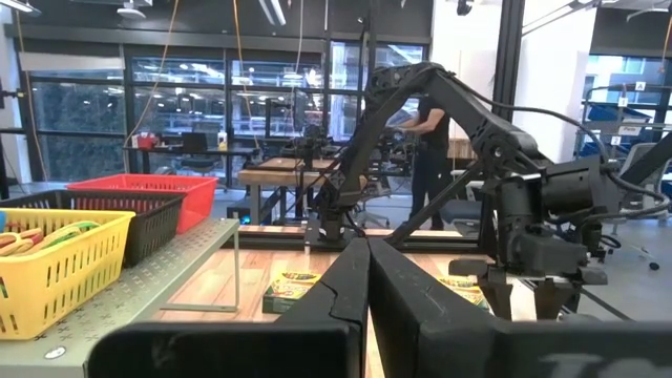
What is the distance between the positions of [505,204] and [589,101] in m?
4.135

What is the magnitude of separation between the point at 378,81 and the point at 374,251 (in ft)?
1.809

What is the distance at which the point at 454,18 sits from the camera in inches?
150.01

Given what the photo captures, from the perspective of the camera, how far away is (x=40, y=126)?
143.22 inches

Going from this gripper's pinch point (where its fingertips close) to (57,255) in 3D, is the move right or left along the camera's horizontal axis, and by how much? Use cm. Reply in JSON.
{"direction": "left", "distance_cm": 18.4}

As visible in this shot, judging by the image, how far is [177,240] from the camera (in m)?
0.390

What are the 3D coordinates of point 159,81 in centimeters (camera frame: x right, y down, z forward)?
(-194.7, -120.8, 366.3)

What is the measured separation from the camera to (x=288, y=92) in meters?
3.822

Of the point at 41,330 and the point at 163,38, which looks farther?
the point at 163,38

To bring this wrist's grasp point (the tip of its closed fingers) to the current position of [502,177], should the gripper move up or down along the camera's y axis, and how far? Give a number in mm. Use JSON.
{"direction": "up", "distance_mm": 39}

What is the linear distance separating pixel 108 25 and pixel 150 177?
4165 mm

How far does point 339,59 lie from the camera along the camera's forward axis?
12.761 feet

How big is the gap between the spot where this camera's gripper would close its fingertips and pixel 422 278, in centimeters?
3.5

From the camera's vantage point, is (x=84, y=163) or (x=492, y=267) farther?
(x=84, y=163)

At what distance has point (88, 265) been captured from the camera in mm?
242

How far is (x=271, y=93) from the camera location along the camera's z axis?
12.479 feet

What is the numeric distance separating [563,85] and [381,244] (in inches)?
166.77

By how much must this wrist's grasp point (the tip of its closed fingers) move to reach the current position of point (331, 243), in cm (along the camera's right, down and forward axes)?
(-2.7, 9.6, 66.7)

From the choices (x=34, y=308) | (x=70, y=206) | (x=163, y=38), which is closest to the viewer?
(x=34, y=308)

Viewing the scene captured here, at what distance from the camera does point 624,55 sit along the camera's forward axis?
3605 mm

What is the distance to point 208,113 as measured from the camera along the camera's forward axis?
12.258 ft

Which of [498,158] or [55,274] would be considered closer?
[55,274]

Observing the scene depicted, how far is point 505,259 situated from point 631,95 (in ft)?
14.331

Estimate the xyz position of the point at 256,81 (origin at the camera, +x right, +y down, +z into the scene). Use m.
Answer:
(-0.910, -1.237, 3.773)

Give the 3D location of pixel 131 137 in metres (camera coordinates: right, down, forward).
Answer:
(-2.232, -0.601, 3.645)

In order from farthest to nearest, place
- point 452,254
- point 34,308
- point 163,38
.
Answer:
point 163,38 > point 452,254 > point 34,308

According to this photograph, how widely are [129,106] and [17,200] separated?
400.4 cm
